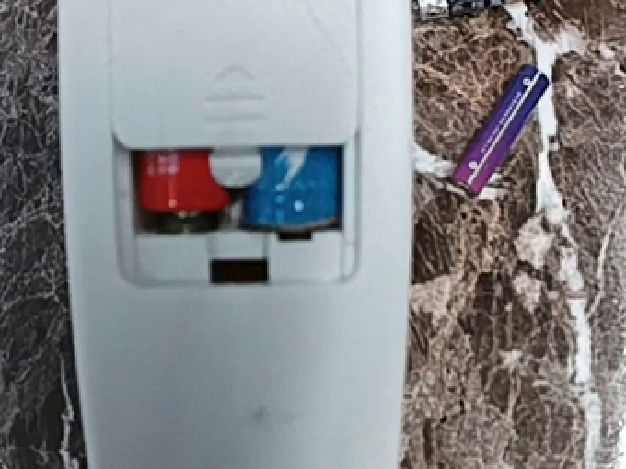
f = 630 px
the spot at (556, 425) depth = 16.7 cm
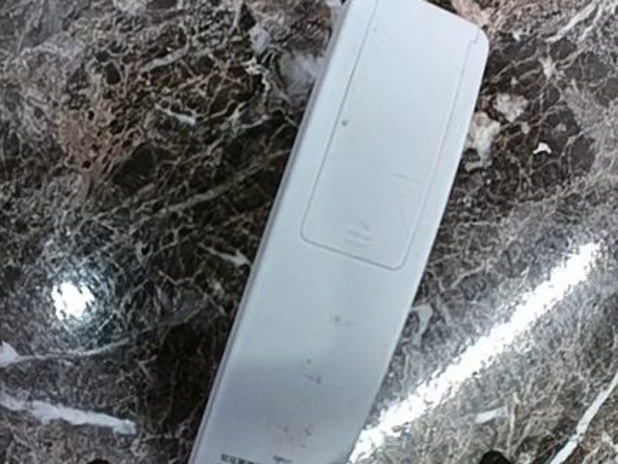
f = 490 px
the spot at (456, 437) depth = 13.4 cm
